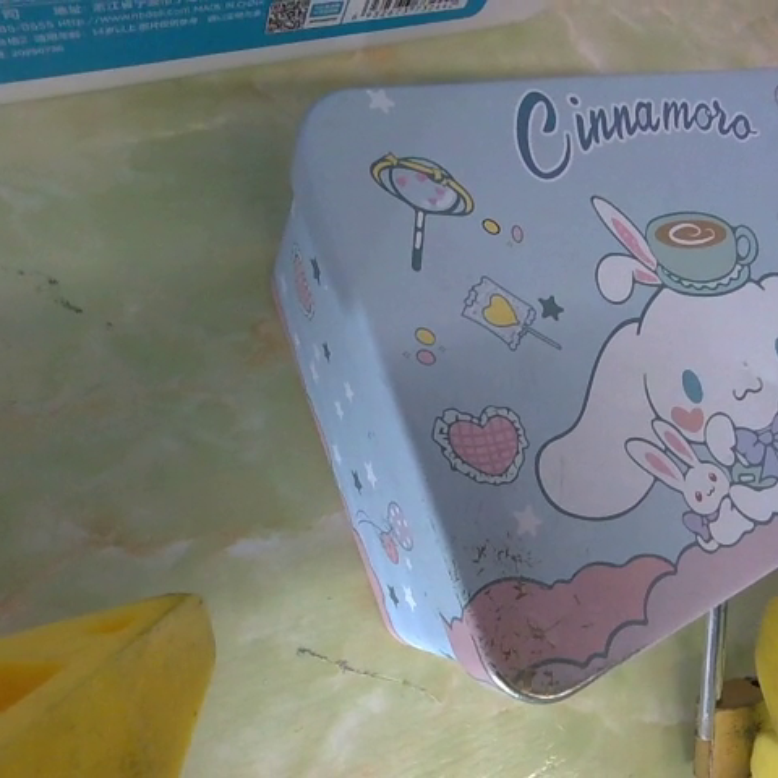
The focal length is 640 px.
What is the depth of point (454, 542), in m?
0.12
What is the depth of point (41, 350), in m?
0.16
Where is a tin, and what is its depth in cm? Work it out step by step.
Pixel: (607, 357)
Opposite edges: (486, 83), (715, 605)
Size in the image = √((715 - 486)² + (605 - 83)²) = 570 px
Physical size ≈ 12.8 cm
Depth = focal length · physical size / size in the image = 640 · 12.8 / 570 = 14.4 cm
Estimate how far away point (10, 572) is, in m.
0.15
